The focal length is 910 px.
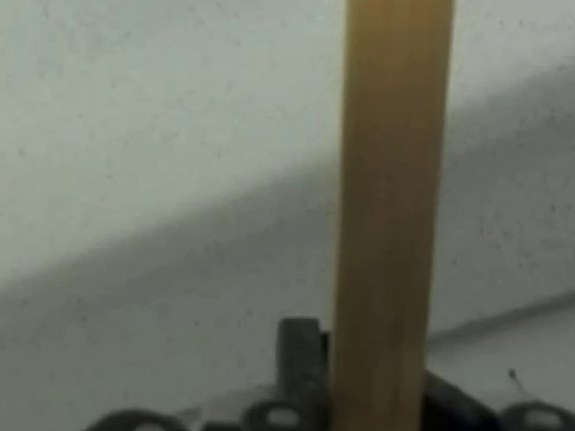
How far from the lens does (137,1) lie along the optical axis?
1.273 ft

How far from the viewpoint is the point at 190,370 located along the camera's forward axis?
52.9 cm

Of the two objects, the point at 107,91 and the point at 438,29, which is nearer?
the point at 438,29

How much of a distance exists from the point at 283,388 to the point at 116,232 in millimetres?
407

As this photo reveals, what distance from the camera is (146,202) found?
51.8cm

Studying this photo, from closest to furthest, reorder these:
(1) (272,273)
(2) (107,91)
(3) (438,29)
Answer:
(3) (438,29)
(2) (107,91)
(1) (272,273)

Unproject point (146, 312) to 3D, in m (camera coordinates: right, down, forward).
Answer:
(-0.087, 0.059, 0.554)

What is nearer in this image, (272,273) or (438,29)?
(438,29)

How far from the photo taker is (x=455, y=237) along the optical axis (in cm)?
51.3

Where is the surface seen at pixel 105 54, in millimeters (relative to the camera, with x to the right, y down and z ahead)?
(-82, -73, 410)

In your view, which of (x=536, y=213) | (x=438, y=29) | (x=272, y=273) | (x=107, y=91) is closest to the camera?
(x=438, y=29)

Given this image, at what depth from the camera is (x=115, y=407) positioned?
533 millimetres

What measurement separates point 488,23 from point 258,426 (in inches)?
14.19

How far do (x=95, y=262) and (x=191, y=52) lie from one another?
0.599 feet

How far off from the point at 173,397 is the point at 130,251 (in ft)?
0.307

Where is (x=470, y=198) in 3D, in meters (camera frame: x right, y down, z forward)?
(0.098, -0.009, 0.521)

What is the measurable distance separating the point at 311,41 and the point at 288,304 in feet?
0.525

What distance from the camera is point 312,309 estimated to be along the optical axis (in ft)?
1.709

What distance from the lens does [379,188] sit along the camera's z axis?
126 millimetres

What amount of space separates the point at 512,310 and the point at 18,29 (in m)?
0.285

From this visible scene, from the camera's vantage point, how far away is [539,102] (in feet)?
1.690

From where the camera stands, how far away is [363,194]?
0.126 m
